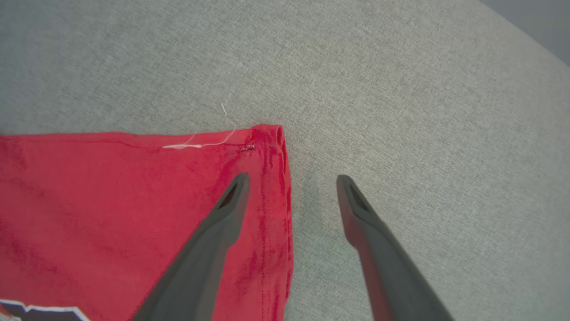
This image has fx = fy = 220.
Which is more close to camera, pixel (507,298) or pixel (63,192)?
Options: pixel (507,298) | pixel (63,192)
pixel (63,192)
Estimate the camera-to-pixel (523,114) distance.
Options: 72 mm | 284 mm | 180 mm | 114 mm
180 mm
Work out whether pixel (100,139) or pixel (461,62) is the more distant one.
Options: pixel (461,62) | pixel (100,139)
pixel (461,62)
